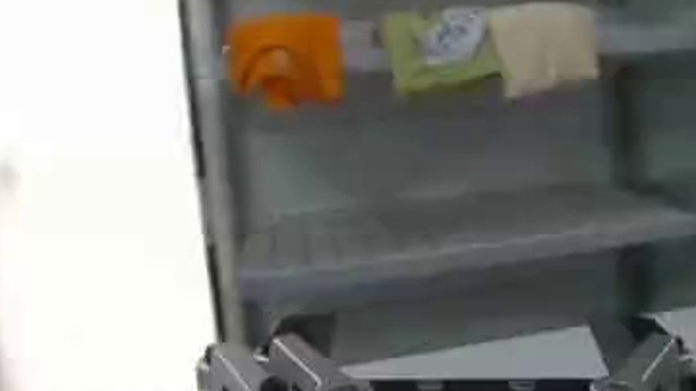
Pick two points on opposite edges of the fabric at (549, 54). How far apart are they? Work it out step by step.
Real size: about 15.0 cm
Edges: (537, 4), (557, 85)
Apparent size = sqrt((557 - 537)^2 + (85 - 4)^2) = 83 px
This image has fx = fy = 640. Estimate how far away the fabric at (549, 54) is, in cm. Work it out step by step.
Distance from the camera = focal length * real size / apparent size = 640 * 15.0 / 83 = 115.7 cm
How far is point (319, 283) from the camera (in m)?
1.092
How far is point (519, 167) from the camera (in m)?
1.561
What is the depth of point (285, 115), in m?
1.427
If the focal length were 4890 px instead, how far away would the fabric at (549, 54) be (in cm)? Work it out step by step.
Distance from the camera = focal length * real size / apparent size = 4890 * 15.0 / 83 = 883.7 cm
